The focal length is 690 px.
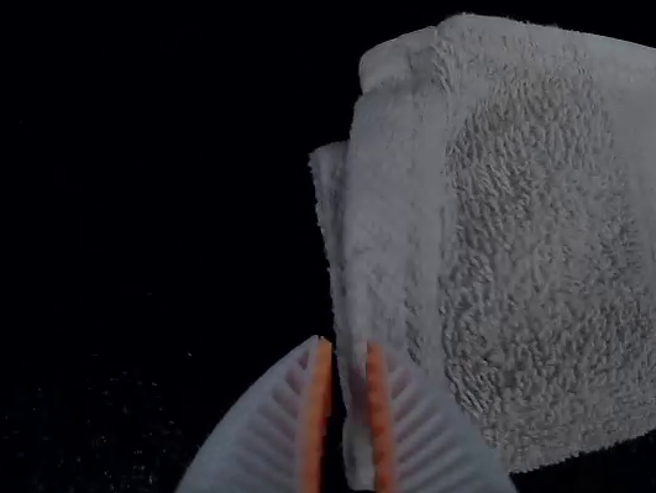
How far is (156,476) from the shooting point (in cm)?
14.7

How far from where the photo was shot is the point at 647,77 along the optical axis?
5.85 inches

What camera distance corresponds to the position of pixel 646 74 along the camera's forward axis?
0.149 meters

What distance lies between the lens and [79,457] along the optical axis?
0.486 feet

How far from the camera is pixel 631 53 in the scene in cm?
15.0

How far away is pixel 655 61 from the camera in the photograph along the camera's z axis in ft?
0.495

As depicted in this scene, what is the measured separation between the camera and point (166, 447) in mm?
149
